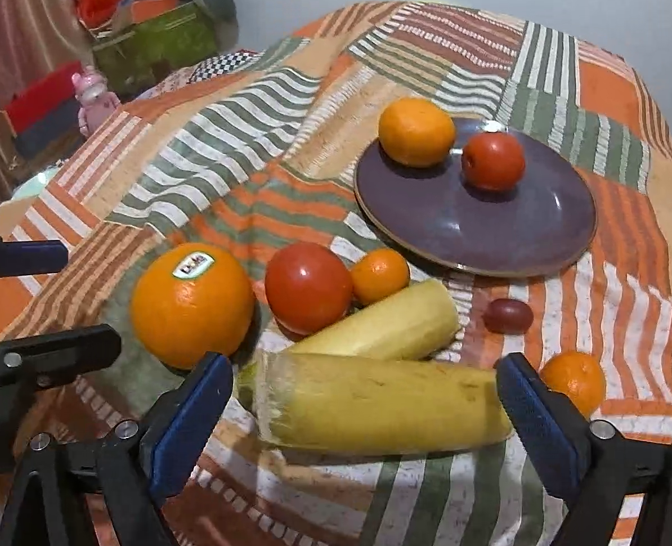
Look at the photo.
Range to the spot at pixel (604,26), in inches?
27.6
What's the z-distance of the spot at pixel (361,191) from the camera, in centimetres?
24.5
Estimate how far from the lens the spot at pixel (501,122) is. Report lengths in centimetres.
33.3
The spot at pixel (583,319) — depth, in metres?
0.173
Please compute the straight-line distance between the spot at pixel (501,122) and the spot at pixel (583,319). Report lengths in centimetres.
25.7
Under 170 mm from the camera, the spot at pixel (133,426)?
Yes.
